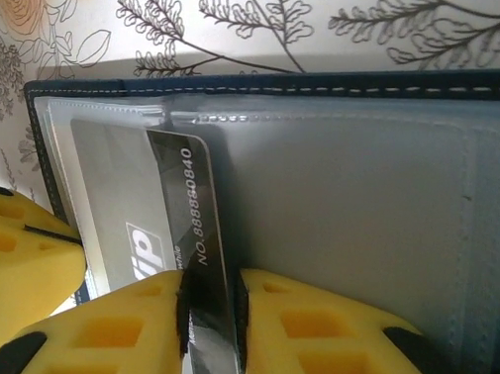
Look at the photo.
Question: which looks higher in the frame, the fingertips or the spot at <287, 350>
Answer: The fingertips

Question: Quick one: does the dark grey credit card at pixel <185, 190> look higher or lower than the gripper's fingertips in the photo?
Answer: Higher

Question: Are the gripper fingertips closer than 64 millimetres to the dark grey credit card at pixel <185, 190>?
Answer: Yes

